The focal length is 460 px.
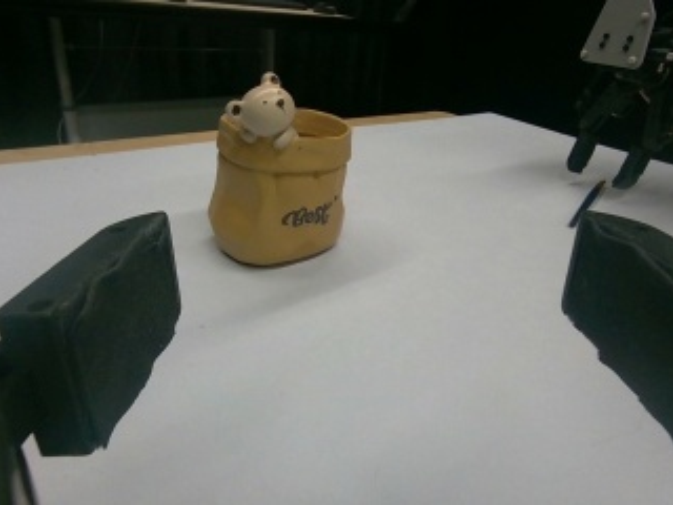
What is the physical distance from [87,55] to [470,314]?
1.907m

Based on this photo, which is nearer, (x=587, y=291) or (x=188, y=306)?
(x=587, y=291)

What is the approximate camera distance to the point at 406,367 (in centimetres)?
20.9

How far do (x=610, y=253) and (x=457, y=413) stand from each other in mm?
127

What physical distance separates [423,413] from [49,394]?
0.151m

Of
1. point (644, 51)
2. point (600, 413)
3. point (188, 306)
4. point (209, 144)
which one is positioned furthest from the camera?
point (209, 144)

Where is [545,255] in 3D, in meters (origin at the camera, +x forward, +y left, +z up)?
(0.324, -0.150, -0.002)

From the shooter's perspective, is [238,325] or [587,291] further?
[238,325]

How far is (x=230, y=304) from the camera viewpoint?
0.238 m

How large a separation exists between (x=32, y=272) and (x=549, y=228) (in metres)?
0.358

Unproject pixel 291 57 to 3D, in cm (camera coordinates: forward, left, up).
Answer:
(225.7, 22.4, 96.3)

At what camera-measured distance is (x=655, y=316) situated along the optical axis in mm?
71

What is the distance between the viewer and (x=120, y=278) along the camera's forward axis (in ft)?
0.244

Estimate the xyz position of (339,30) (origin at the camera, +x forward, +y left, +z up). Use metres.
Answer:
(1.505, -0.010, 0.734)

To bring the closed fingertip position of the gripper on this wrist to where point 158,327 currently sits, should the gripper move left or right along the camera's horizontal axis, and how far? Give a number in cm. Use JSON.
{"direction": "left", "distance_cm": 4.0}

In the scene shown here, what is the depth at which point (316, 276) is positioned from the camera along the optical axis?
0.270 meters

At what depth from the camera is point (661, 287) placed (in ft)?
0.228

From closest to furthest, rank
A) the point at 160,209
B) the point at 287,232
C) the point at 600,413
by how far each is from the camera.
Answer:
the point at 600,413, the point at 287,232, the point at 160,209

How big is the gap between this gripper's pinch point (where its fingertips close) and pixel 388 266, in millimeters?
183

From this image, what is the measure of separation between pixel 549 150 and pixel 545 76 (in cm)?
36.0

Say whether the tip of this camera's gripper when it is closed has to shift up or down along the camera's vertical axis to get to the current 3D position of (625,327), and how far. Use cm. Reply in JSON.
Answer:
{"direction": "down", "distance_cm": 1.7}

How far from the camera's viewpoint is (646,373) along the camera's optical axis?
2.88 inches

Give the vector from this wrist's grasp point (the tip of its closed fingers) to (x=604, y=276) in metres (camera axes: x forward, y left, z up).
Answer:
(-0.026, -0.043, -0.009)

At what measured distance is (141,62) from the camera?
1.807 m

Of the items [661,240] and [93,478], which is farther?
[93,478]

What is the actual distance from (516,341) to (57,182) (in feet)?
1.119

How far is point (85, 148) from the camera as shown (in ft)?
1.540
